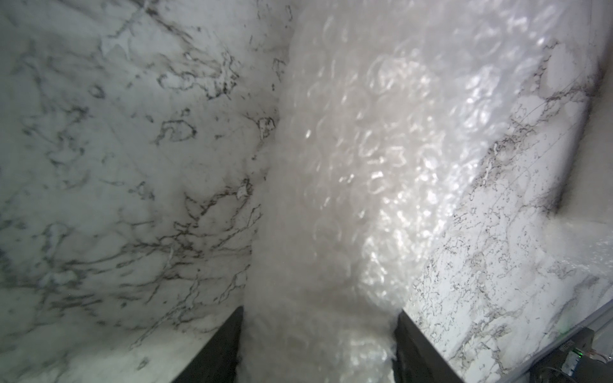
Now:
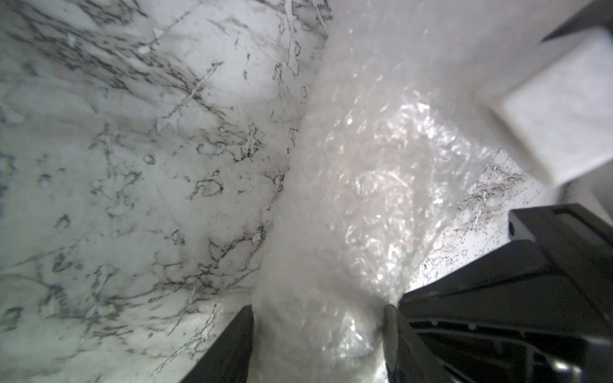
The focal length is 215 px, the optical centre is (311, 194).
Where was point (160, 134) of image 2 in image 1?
[107, 58]
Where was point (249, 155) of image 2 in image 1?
[226, 91]
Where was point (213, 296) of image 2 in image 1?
[195, 259]
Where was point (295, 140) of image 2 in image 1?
[282, 75]
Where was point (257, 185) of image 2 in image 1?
[239, 129]
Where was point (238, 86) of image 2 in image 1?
[205, 2]
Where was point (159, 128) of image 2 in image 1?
[105, 51]
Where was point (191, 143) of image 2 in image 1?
[150, 73]
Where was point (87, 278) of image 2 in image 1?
[34, 240]
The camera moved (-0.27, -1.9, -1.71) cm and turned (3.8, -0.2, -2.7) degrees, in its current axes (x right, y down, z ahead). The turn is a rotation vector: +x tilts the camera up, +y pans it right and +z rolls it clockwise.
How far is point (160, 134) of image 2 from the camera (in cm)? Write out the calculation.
Same point in image 1: (107, 58)
Lens distortion: small, but non-square pixels can throw off triangulation
Depth ≈ 10.0 cm
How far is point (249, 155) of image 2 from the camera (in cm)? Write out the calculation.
Same point in image 1: (226, 91)
Lens distortion: small, but non-square pixels can throw off triangulation
Depth ≈ 11.7 cm
